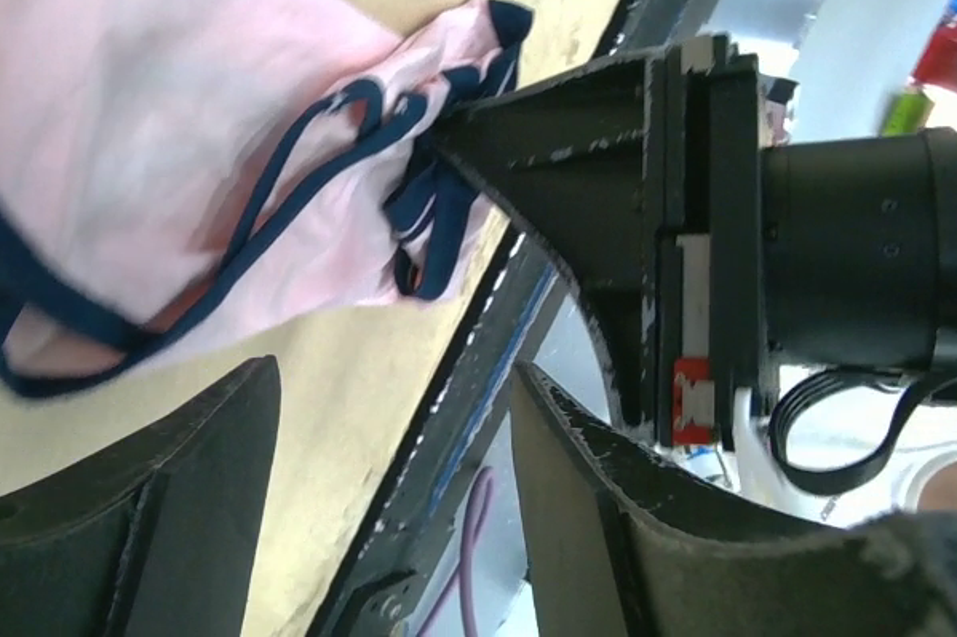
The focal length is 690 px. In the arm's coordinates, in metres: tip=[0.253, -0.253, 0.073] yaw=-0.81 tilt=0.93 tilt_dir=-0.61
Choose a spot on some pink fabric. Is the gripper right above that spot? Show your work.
Pink fabric: pixel (133, 42)
Spot straight below the gripper: (235, 274)
Gap right in the image ≈ -0.006 m
Gap up in the image ≈ 0.059 m
Image right, in the arm's axes = (cos(yaw), sin(yaw)) = (cos(-0.81), sin(-0.81)) = (0.689, -0.724)
Image up, in the arm's axes = (-sin(yaw), cos(yaw)) = (0.724, 0.689)
Move = gap right × image right + gap up × image up = -0.006 × (0.689, -0.724) + 0.059 × (0.724, 0.689) = (0.039, 0.045) m
New position = tip + move = (0.253, -0.253) + (0.039, 0.045) = (0.292, -0.208) m
Length of the move = √(0.039² + 0.045²) = 0.060 m
Lined up (within 0.02 m)? 0.060 ≥ 0.02, so no
